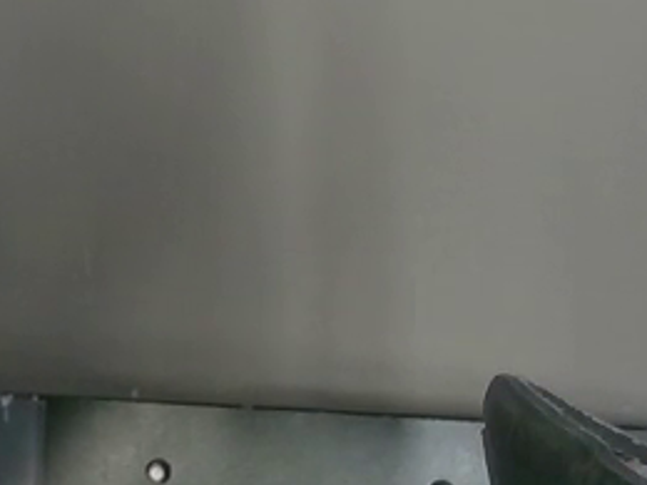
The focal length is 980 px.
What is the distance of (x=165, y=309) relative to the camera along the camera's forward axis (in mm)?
314

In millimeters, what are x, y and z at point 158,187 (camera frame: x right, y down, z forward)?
(-55, -18, 321)

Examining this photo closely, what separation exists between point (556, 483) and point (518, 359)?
18.7cm

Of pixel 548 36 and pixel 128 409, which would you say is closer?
pixel 128 409

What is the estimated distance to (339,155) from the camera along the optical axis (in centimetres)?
32.0

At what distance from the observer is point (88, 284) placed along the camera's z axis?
0.32 meters

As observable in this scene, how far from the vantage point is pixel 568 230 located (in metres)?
0.31

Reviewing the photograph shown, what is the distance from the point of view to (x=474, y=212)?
0.32 meters

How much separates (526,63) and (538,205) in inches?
1.82

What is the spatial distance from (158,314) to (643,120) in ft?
0.54

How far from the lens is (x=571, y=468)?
11.9cm

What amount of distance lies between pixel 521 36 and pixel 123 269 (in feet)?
0.49

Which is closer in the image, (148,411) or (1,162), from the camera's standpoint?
(148,411)

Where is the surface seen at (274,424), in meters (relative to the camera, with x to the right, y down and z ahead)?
(-0.015, 0.056, 0.300)

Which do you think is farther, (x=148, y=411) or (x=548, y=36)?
(x=548, y=36)

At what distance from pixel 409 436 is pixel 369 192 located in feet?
0.26

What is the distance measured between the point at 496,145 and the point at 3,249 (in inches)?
6.51

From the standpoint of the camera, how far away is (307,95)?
1.061 ft

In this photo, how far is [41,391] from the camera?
1.020ft

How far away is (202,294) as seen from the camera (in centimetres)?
31.4

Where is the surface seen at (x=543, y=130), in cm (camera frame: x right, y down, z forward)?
(6.9, -3.5, 31.8)
